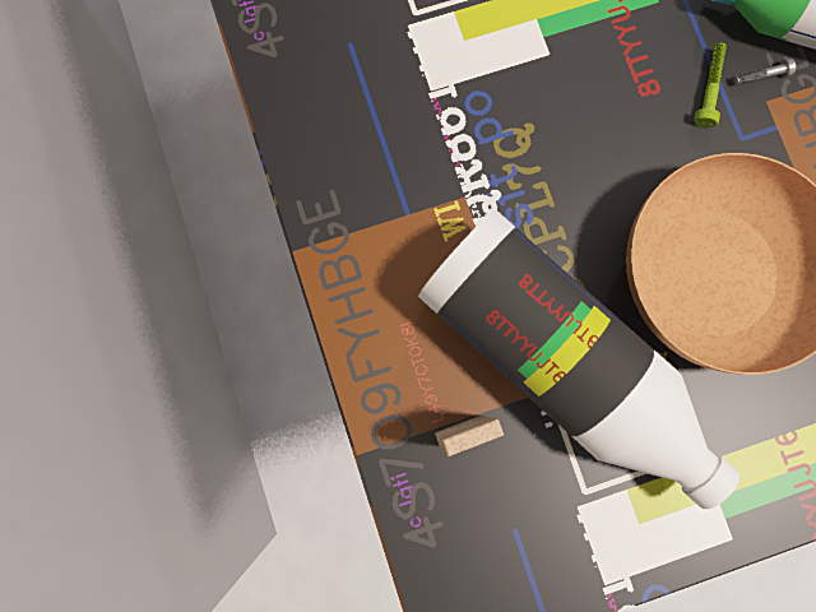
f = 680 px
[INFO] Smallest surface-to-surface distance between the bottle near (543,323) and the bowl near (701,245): 9 millimetres
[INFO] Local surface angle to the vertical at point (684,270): 90 degrees
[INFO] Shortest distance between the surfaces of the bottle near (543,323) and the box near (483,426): 25 millimetres
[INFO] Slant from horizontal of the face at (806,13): 54 degrees
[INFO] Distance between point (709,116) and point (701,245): 84 millimetres
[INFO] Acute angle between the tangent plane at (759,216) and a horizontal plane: 32 degrees
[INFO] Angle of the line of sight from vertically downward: 8 degrees
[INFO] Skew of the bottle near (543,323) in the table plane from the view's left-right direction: 43 degrees
